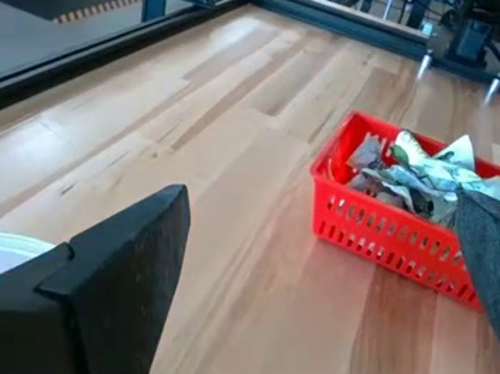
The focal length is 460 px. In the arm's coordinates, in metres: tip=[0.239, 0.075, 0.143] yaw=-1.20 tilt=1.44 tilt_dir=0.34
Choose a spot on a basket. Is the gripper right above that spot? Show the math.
Basket: at (375, 229)
Where the gripper would land: below the picture
Gap right in the picture ≈ 0.070 m
Gap up in the picture ≈ 0.147 m
Picture right, in the arm's axes = (cos(yaw), sin(yaw)) = (cos(-1.20), sin(-1.20)) = (0.362, -0.932)
Picture up, in the arm's axes = (-sin(yaw), cos(yaw)) = (0.932, 0.362)
Move = gap right × picture right + gap up × picture up = 0.070 × (0.362, -0.932) + 0.147 × (0.932, 0.362) = (0.162, -0.012) m
Target = tip + move = (0.239, 0.075) + (0.162, -0.012) = (0.401, 0.063) m
Length of the move = √(0.162² + (-0.012)²) = 0.162 m
Lined up (within 0.02 m)? 0.162 ≥ 0.02, so no
